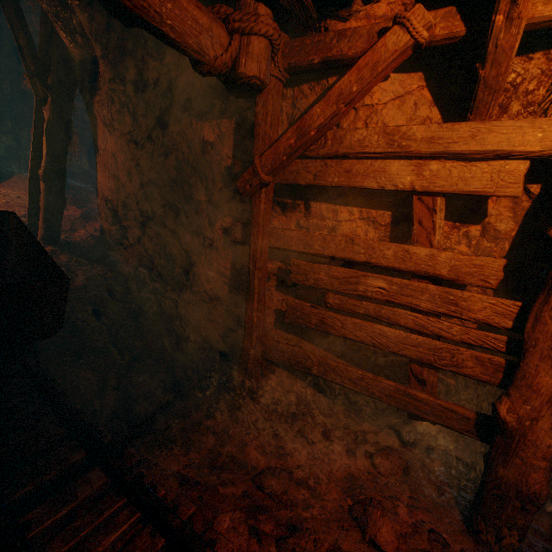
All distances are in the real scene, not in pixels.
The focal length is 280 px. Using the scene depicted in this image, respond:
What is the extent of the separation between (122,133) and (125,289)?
2747 millimetres

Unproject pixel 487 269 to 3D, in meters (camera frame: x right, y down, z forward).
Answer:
(1.67, -0.05, 2.18)

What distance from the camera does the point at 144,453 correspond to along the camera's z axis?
2.84 metres

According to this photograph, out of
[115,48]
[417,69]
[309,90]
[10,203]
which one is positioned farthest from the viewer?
[10,203]

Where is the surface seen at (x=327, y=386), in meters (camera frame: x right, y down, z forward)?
(0.64, 1.38, 3.45)

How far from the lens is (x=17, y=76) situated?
7.50 metres

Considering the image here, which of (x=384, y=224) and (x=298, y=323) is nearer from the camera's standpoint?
(x=384, y=224)

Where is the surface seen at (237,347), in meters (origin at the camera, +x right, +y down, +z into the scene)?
(-0.54, 1.00, 3.88)

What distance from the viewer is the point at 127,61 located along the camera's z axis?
12.8ft

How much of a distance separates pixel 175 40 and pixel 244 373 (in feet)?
10.5

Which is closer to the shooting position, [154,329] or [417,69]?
[417,69]

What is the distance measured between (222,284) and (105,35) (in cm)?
364

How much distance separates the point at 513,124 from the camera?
198 centimetres

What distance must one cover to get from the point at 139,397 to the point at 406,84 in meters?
4.54

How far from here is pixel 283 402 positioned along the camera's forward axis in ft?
11.2

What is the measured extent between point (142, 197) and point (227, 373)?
314 centimetres

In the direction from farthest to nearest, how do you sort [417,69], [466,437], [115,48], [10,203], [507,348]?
[10,203] > [115,48] > [466,437] > [417,69] > [507,348]

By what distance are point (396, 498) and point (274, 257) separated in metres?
2.71

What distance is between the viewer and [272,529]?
2291 millimetres

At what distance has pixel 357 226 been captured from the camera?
9.91ft

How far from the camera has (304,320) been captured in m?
3.07

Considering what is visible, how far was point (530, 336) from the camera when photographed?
197cm

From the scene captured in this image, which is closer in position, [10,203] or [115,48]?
[115,48]
